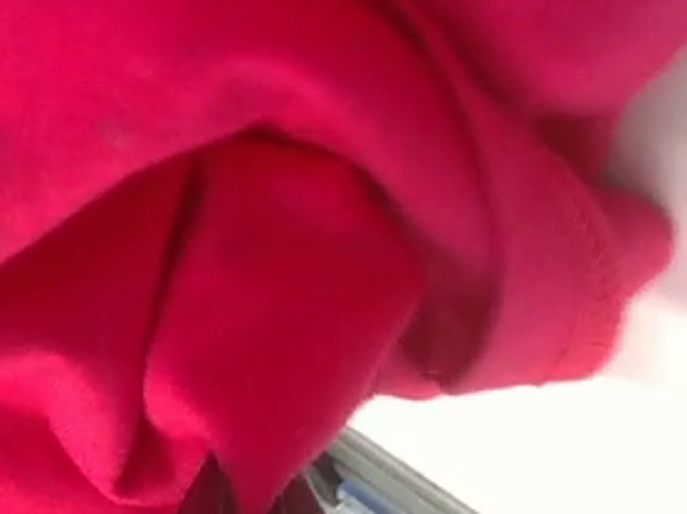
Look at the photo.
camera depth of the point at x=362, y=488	38.6 centimeters
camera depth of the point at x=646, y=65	14.2 centimeters
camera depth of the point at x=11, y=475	14.6 centimeters
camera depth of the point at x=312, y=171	14.3 centimeters
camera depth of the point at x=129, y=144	13.3 centimeters
